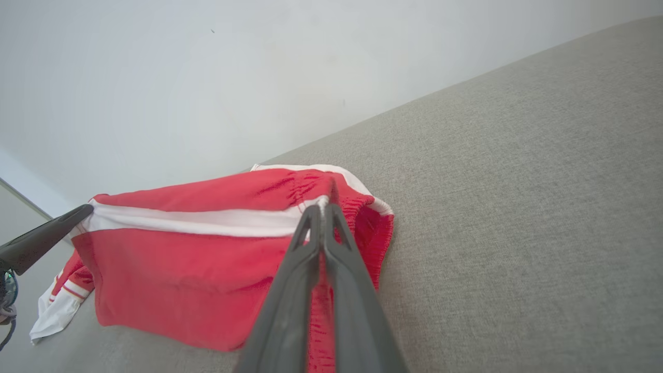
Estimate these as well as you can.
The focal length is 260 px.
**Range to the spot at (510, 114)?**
Estimated at 247 mm.

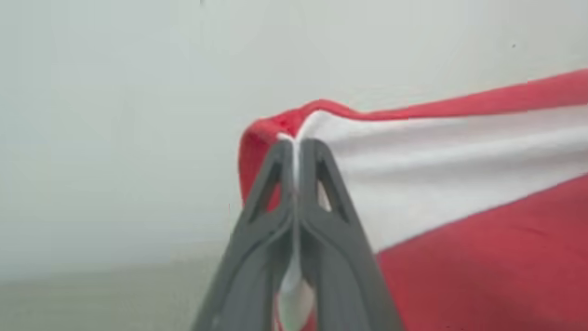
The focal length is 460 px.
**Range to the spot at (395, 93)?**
Estimated at 656 mm.

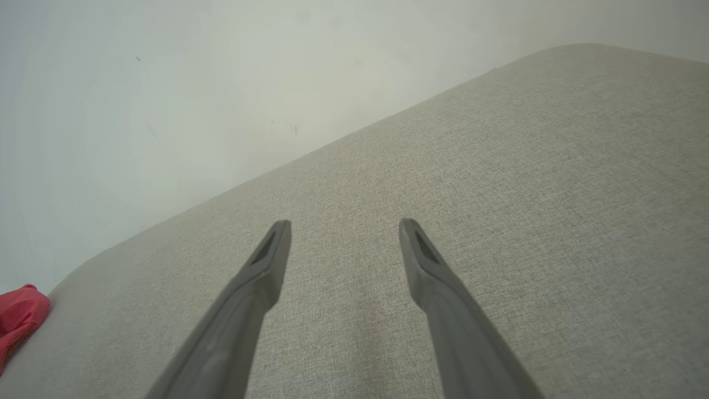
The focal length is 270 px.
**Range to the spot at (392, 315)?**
Estimated at 172 mm.

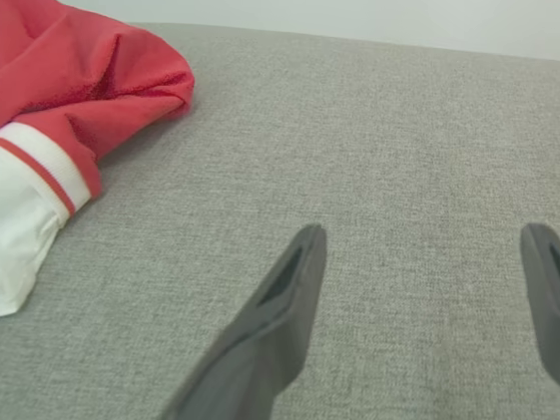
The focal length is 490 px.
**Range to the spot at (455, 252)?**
Estimated at 199 mm.

